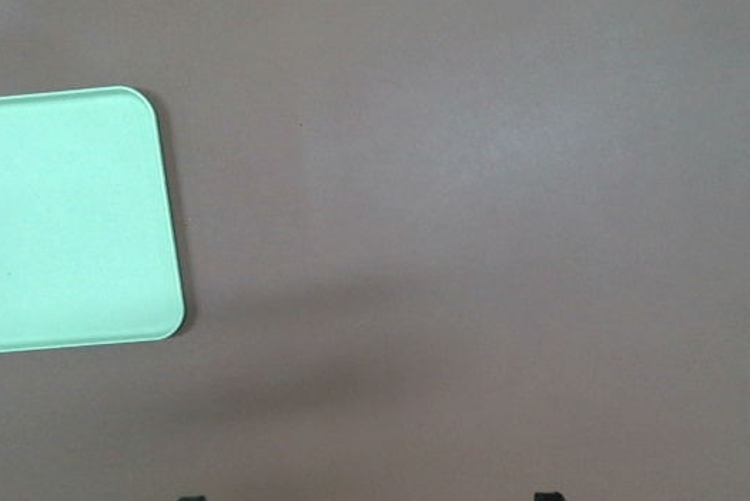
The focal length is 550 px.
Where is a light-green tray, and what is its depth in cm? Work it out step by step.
Position in the image: (64, 254)
Edges: (47, 93), (67, 345)
Apparent span = sqrt((67 - 47)^2 + (345 - 93)^2) = 253 px
Physical span ≈ 26.8 cm
Depth = focal length * physical span / apparent span = 550 * 26.8 / 253 = 58.3 cm
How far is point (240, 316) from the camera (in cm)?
60.4
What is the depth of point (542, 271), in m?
0.588
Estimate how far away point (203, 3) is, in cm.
54.9
